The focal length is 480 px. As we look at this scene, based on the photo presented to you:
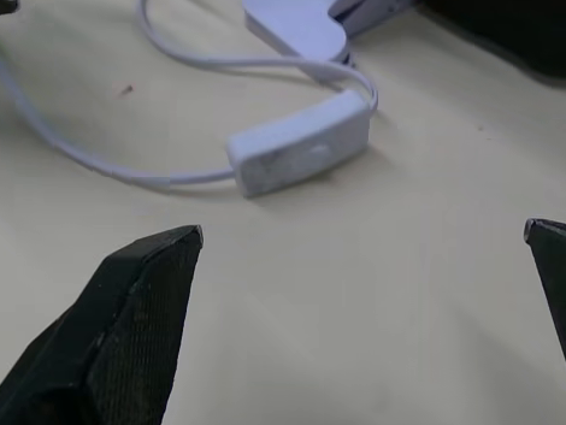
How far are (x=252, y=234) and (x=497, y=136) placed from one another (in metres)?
0.129

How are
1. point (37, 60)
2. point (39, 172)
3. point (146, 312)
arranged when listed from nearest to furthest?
1. point (146, 312)
2. point (39, 172)
3. point (37, 60)

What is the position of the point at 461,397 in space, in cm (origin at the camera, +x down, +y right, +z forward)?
(5.2, 5.0, 13.1)

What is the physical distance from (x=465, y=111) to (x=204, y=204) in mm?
137

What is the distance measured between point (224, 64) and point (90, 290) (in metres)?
0.193

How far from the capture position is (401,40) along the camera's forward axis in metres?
0.262

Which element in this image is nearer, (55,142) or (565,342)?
(565,342)

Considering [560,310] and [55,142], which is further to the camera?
[55,142]

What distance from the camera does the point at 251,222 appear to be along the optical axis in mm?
186

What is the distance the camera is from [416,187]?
0.655 ft

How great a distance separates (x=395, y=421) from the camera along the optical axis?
133 millimetres

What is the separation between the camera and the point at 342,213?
19.0cm

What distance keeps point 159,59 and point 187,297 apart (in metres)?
0.180

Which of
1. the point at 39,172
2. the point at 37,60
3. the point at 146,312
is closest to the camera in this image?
the point at 146,312

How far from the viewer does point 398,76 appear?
244 millimetres

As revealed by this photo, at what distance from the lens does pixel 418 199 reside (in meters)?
0.195

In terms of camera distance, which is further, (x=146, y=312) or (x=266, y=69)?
(x=266, y=69)

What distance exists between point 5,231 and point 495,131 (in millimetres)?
214

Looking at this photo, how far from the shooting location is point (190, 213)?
18.8 centimetres

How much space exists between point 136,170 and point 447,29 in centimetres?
19.5

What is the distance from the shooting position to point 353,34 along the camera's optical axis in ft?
0.858

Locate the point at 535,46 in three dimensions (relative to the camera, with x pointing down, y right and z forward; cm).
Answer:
(-8.8, 13.3, 23.7)

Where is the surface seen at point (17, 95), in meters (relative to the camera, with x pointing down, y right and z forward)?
(-0.054, -0.121, 0.223)
